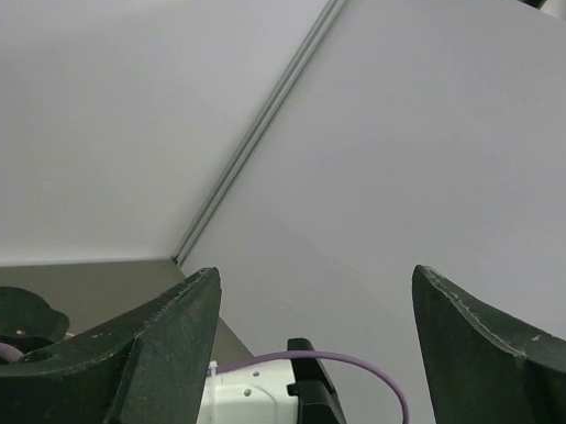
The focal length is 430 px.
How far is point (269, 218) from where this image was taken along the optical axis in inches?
42.22

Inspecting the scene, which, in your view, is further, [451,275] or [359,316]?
[359,316]

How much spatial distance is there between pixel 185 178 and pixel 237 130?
0.578 ft

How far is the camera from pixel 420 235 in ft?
2.817

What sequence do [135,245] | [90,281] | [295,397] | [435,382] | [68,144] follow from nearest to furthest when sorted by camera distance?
[435,382]
[295,397]
[68,144]
[90,281]
[135,245]

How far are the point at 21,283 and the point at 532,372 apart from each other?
3.010ft

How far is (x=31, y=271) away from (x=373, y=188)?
27.68 inches

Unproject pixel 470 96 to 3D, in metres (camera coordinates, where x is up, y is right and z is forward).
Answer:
(0.227, 0.368, 0.818)

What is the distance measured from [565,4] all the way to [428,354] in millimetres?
2607

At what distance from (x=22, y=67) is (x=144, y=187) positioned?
1.182 feet

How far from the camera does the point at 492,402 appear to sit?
77 millimetres

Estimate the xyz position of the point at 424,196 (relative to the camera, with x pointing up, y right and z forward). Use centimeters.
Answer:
(3.3, 28.9, 85.8)

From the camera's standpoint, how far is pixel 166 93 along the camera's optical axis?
0.872 metres

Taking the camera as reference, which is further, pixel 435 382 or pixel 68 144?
pixel 68 144

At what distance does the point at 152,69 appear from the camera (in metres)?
0.818

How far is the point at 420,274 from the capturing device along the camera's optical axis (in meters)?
0.138

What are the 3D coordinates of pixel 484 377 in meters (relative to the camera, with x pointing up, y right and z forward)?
(-0.033, 0.040, 0.081)

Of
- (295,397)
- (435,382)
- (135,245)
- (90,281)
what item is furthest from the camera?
(135,245)

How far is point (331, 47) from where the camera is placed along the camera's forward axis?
1005 mm

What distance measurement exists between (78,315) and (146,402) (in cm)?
82.9

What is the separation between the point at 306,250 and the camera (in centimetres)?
100.9

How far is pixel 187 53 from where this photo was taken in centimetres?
84.7
